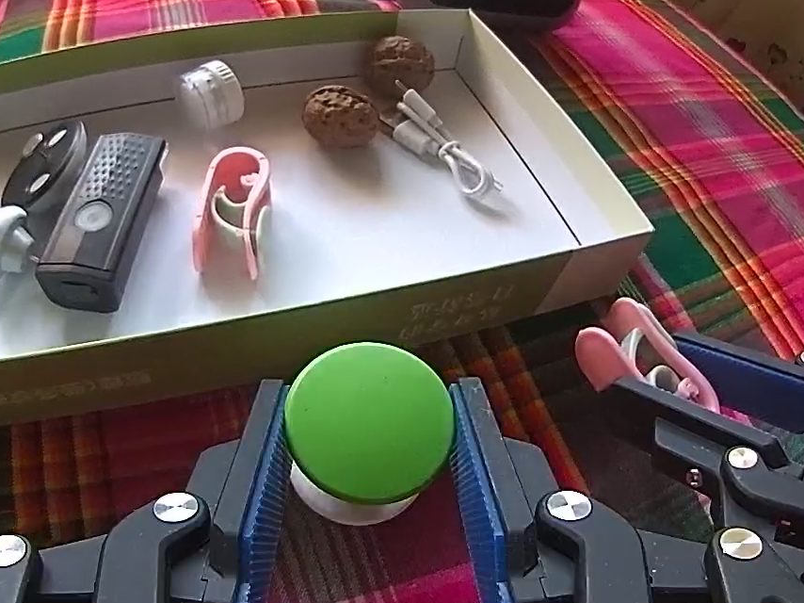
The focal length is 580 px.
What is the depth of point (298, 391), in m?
0.107
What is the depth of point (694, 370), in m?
0.142
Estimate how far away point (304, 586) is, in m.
0.127
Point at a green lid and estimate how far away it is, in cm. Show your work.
Pixel: (365, 413)
Endpoints: (284, 423), (452, 423)
Size in the image = 452 - 284 = 168 px
Physical size ~ 3.2 cm
Distance from the camera = focal length * physical size / size in the image = 580 * 3.2 / 168 = 11.0 cm
